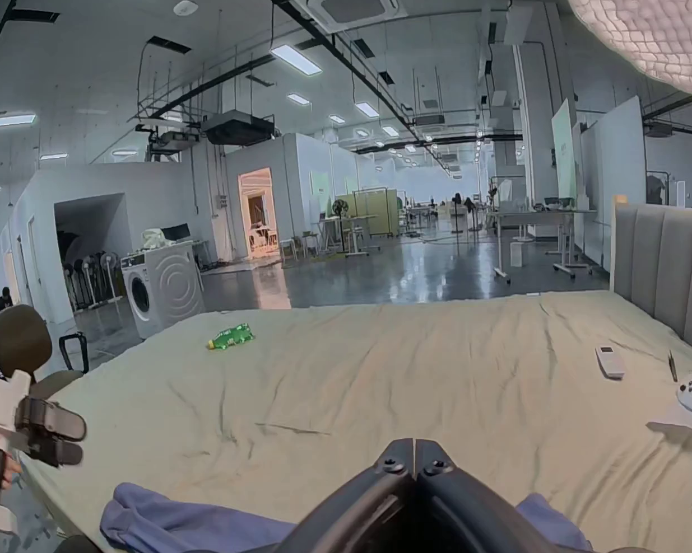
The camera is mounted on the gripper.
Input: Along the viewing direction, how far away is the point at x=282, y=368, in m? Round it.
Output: I'd estimate 0.82 m.
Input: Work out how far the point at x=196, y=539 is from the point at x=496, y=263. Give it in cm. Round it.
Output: Approximately 424 cm.
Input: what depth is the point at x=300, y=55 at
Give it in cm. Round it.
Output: About 418 cm.
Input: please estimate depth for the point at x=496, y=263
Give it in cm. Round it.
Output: It's 389 cm away.
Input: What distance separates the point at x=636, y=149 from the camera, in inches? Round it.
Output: Looks like 70 in.
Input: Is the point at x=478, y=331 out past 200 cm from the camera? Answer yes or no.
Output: no
